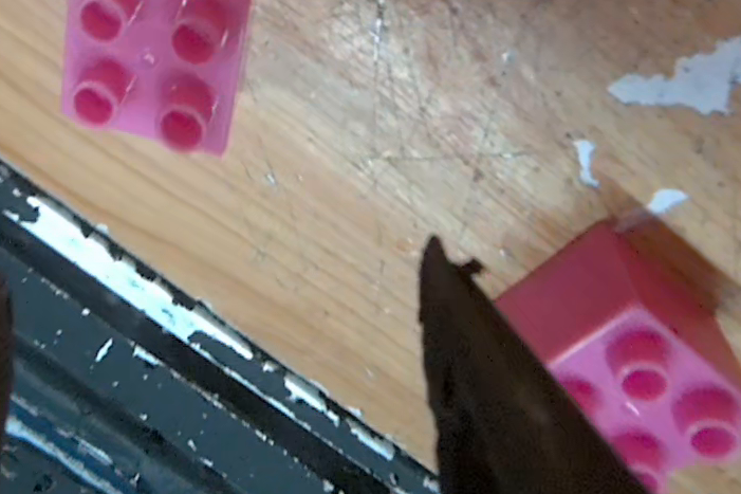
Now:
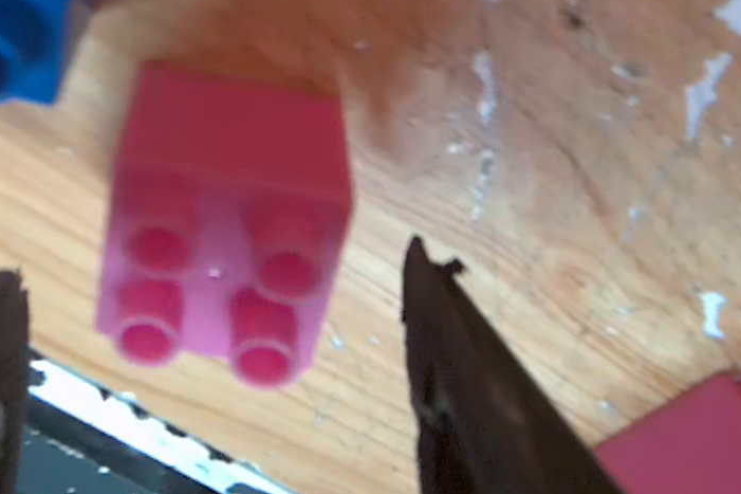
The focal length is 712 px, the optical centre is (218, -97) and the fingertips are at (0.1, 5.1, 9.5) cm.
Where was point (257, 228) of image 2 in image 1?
[178, 14]
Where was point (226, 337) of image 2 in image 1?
[155, 109]
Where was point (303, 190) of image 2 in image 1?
out of view
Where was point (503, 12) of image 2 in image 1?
out of view
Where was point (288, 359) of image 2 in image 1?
[201, 128]
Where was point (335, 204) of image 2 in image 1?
[241, 2]
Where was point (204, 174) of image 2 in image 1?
out of view
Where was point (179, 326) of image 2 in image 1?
[118, 95]
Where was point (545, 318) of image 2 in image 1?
[443, 161]
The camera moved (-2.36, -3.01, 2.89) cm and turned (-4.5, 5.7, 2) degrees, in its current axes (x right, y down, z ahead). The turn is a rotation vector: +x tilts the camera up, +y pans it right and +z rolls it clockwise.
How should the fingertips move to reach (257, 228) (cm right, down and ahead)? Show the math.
In image 1: (178, 14)
Lens distortion: small
With the camera's turn undone = (178, 14) rotated by (4.5, -5.7, -2) degrees = (110, -39)
Parallax in y = -39 - 228 = -267 px
Pixels from centre = -39 - (-97) = 58 px
Depth = (focal length · move down - pixels from centre · move ahead) / parallax = (712 · (-3.01) - 58 · 2.89) / (-267) = (-2143.12 - 167.62) / (-267) = -2310.74 / (-267) = 8.7 cm
Right of the camera ≈ 0.5 cm
Down from the camera ≈ 3.7 cm
From the fingertips = (right, down, depth) - fingertips = (0.5, 3.7, 8.7) - (0.1, 5.1, 9.5) = (0.4, -1.4, -0.8) cm
If I closed now, would that point be between the fingertips? maybe
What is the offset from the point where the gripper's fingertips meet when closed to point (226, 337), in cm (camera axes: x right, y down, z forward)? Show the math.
In image 1: (155, 109)
Lens distortion: small
With the camera's turn undone = (155, 109) rotated by (4.5, -5.7, -2) degrees = (91, 55)
Parallax in y = 55 - 337 = -282 px
Pixels from centre = 55 - (-97) = 152 px
Depth = (focal length · move down - pixels from centre · move ahead) / parallax = (712 · (-3.01) - 152 · 2.89) / (-282) = (-2143.12 - 439.28) / (-282) = -2582.4 / (-282) = 9.2 cm
Right of the camera ≈ 0.1 cm
Down from the camera ≈ 5.2 cm
From the fingertips = (right, down, depth) - fingertips = (0.1, 5.2, 9.2) - (0.1, 5.1, 9.5) = (0.0, 0.1, -0.3) cm
If I closed now, would that point be between the fingertips? yes
